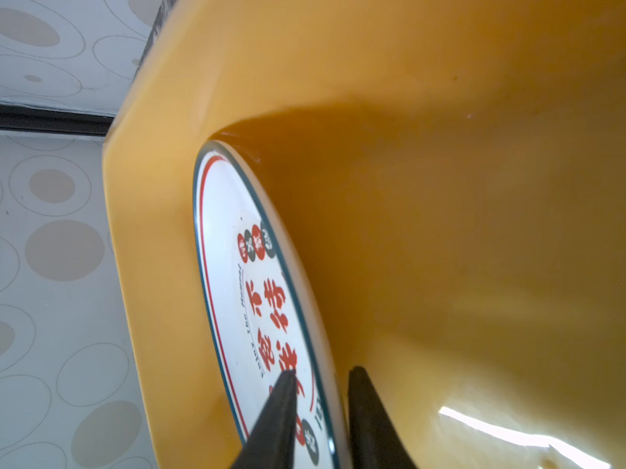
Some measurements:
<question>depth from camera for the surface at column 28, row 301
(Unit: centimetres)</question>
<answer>about 47.0 cm</answer>
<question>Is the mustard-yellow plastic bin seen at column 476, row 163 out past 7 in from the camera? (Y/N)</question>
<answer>N</answer>
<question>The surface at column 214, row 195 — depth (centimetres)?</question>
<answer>about 16.0 cm</answer>
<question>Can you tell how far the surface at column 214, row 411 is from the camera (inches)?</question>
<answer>about 9.3 in</answer>
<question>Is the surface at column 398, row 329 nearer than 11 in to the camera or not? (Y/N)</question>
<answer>Y</answer>
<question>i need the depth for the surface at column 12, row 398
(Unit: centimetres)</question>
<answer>about 45.1 cm</answer>
